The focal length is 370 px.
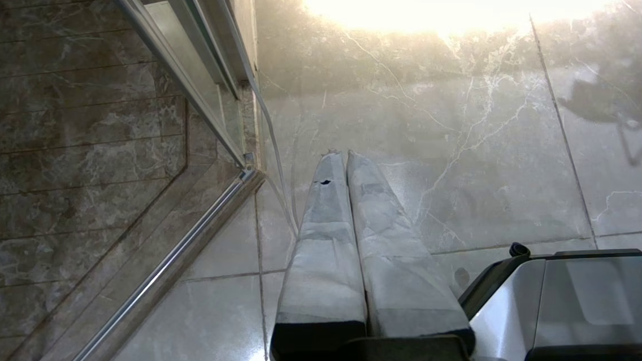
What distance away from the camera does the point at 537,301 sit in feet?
1.254

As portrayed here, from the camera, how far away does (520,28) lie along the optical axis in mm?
727

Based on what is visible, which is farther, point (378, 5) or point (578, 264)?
point (378, 5)

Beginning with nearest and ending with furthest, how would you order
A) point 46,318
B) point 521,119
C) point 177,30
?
point 177,30 < point 46,318 < point 521,119

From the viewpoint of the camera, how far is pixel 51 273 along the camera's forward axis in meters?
0.580

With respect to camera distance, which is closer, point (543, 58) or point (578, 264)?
point (578, 264)

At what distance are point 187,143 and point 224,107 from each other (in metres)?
0.116

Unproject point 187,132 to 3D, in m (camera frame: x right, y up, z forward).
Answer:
(-0.240, 0.086, 0.651)

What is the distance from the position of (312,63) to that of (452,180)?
340 mm

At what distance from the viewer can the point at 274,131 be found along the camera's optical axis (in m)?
0.673

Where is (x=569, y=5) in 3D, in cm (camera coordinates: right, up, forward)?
(49.4, 34.9, 74.0)

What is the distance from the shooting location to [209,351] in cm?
57.2

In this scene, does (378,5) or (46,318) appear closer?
(46,318)

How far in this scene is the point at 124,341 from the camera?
0.567m

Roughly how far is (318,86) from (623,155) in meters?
0.562

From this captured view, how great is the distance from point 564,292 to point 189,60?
18.30 inches

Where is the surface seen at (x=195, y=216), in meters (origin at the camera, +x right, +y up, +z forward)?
(-0.206, -0.059, 0.594)

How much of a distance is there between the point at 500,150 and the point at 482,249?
0.183m

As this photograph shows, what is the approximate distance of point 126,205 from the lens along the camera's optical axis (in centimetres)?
60.8

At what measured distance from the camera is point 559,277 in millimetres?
388

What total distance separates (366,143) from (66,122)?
1.787ft

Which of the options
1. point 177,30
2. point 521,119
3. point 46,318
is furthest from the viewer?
point 521,119

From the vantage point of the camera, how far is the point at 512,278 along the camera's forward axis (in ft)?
1.272
